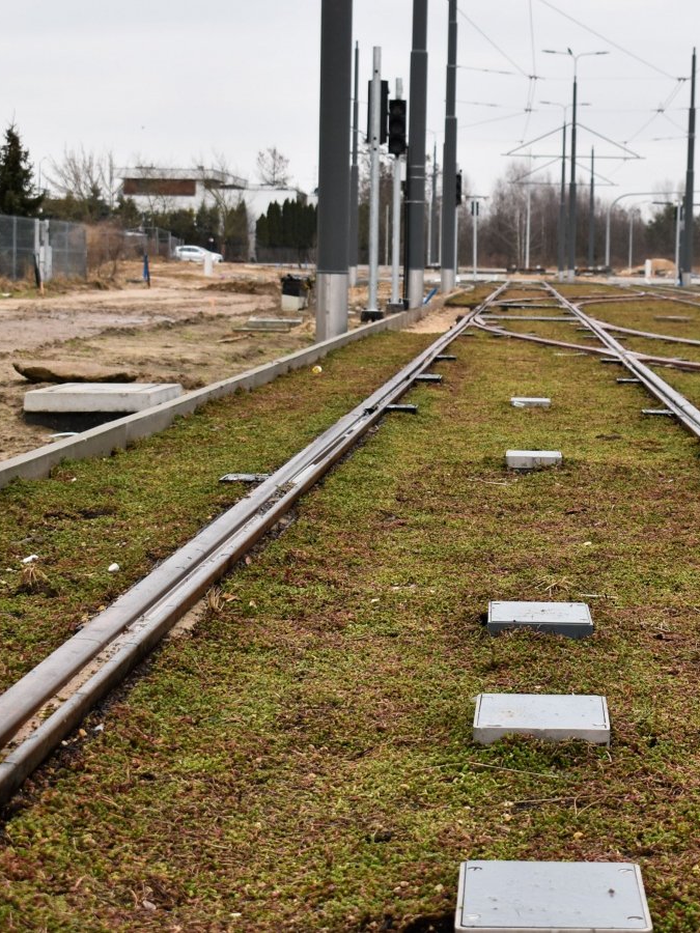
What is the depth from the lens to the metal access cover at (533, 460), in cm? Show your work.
Opposite edges: (505, 459), (562, 461)
Actual span parallel to the image plane: about 33.1 cm
Span in the image = sqrt((562 - 505)^2 + (461 - 459)^2) = 57 px
Focal length: about 1590 px
Distance from the camera = focal length * actual span / span in the image = 1590 * 33.1 / 57 = 923.3 cm
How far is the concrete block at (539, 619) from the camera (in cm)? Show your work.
Opposite edges: (487, 615), (593, 621)
Actual span parallel to the image plane: about 35.6 cm
Span in the image = sqrt((593 - 487)^2 + (621 - 615)^2) = 106 px
Distance from the camera = focal length * actual span / span in the image = 1590 * 35.6 / 106 = 534.0 cm
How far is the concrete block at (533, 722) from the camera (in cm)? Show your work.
Opposite edges: (474, 718), (609, 719)
Actual span parallel to the image plane: about 36.2 cm
Span in the image = sqrt((609 - 474)^2 + (719 - 718)^2) = 135 px
Distance from the camera = focal length * actual span / span in the image = 1590 * 36.2 / 135 = 426.4 cm
